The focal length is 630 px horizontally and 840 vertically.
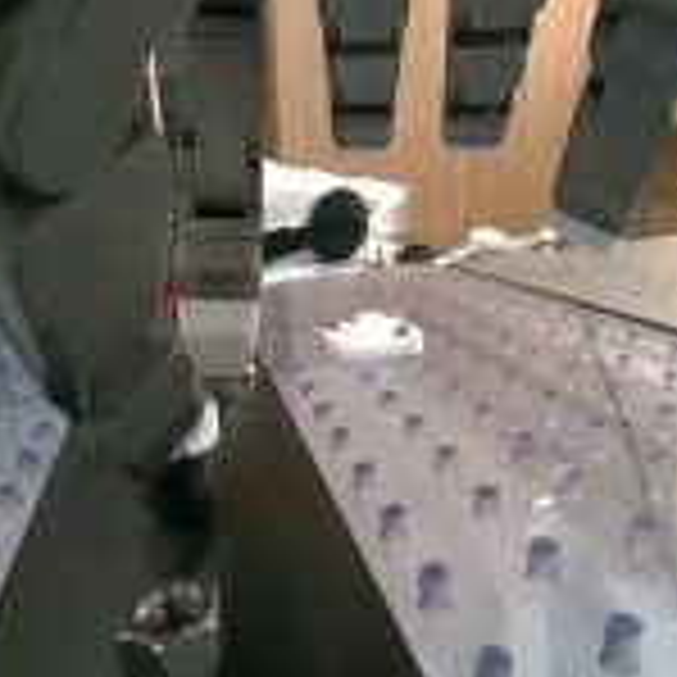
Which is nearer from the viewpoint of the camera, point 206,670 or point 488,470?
point 206,670

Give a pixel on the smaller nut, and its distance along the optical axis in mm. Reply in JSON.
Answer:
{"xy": [170, 638], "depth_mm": 77}

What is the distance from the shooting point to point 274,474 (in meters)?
0.158

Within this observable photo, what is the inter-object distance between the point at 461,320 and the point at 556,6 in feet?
10.129

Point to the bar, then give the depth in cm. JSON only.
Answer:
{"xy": [270, 597], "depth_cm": 11.2}

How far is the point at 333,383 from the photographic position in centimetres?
24.9

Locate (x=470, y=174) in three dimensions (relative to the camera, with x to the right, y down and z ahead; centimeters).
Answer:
(62.2, -58.3, 298.1)

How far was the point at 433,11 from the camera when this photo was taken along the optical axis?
2830 millimetres

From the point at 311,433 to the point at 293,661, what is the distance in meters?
0.106

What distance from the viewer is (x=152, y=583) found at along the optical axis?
117 mm

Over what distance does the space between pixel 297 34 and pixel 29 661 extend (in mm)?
2769

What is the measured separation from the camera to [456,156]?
2940 mm

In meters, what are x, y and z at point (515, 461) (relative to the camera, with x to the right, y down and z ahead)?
(0.049, 0.026, 0.174)

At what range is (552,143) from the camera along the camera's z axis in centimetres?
308.7

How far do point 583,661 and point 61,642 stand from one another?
88mm

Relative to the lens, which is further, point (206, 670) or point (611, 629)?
point (611, 629)

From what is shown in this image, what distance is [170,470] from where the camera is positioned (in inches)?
5.67

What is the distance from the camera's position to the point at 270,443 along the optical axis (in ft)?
0.581

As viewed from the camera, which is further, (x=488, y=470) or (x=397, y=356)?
(x=397, y=356)
